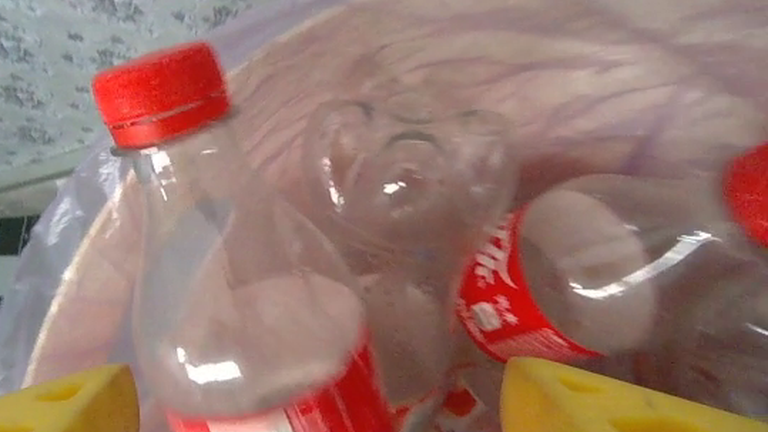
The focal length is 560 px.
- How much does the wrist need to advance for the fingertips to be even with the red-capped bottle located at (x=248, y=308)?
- 1.6 inches.
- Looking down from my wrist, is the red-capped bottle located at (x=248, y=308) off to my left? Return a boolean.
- True
